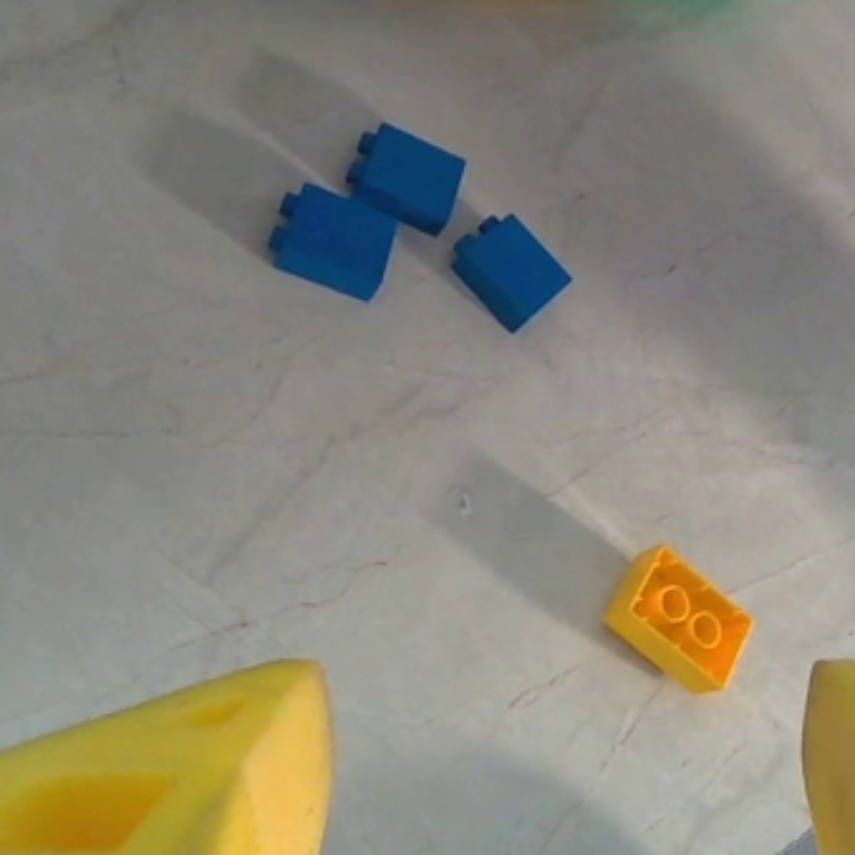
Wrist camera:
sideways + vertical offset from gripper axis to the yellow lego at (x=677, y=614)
4.3 centimetres right / 18.1 centimetres down.

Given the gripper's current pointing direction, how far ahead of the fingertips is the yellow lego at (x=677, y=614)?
21.8 centimetres.

